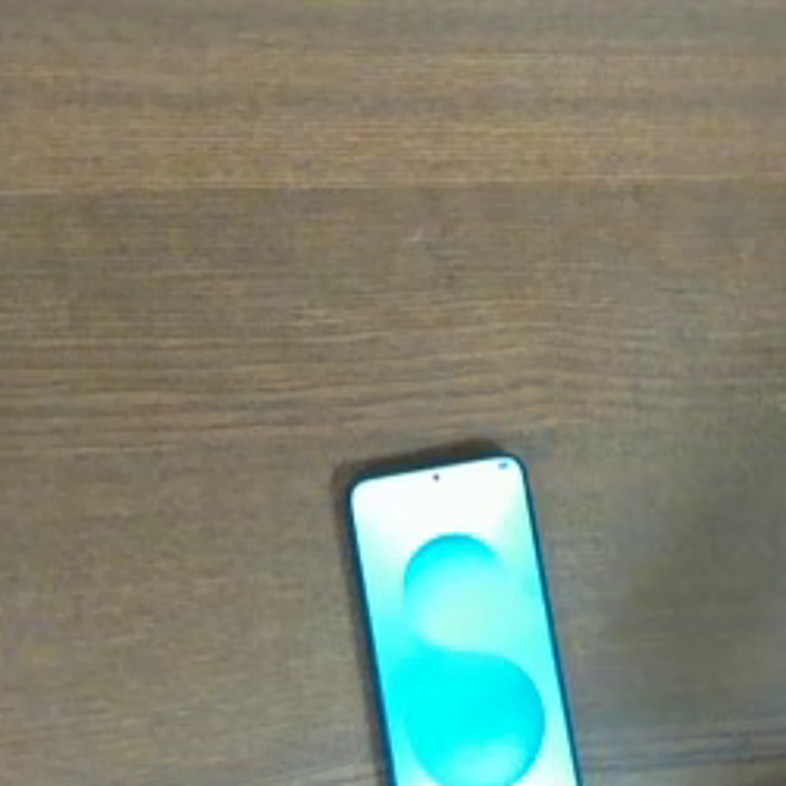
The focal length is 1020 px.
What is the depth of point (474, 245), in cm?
44.3
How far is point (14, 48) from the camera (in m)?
0.419
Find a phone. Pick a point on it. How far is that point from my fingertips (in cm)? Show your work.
Where the fingertips would meet: at (346, 682), depth ≈ 9.5 cm
Phone: at (449, 552), depth ≈ 41.0 cm
Forward = object depth − fingertip depth = 41.0 − 9.5 = 31.5 cm
Right of the fingertips ≈ 3.8 cm
Down from the fingertips ≈ 5.9 cm
Straight-line distance = √(forward² + right² + down²) = √(31.5² + 3.8² + 5.9²) = 32.3 cm
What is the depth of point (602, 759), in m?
0.418
